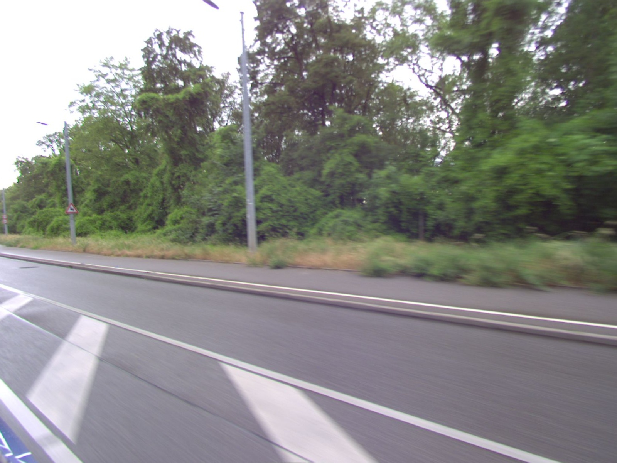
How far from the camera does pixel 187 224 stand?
76.4ft

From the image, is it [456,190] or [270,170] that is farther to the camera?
[270,170]

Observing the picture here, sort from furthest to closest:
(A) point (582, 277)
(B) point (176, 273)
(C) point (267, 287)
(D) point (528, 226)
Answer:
1. (B) point (176, 273)
2. (D) point (528, 226)
3. (C) point (267, 287)
4. (A) point (582, 277)

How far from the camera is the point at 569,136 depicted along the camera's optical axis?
11.8 meters

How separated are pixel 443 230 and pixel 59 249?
2607 centimetres

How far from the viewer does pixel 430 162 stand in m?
15.5

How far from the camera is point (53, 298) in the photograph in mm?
8965

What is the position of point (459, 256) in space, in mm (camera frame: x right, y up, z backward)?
(3415, -558, -8839)

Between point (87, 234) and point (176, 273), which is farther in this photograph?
point (87, 234)

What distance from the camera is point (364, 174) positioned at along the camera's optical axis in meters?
18.1

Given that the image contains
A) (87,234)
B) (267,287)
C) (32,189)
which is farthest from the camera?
(32,189)

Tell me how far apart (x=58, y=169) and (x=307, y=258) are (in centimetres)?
4033

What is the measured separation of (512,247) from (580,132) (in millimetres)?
4405

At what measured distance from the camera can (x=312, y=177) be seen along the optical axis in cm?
1992

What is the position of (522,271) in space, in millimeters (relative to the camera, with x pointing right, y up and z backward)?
(4471, -819, -8203)

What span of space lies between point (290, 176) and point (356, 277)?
553 inches

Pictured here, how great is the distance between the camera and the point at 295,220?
17.6 m

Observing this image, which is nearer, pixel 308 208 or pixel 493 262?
pixel 493 262

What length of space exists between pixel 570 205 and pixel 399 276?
531 centimetres

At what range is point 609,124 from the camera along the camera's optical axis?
10868 mm

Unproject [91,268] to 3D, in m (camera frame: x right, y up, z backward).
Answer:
(-9.16, -1.53, -15.96)

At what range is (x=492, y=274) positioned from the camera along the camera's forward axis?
8066 millimetres

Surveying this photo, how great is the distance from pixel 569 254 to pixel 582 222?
14.8ft
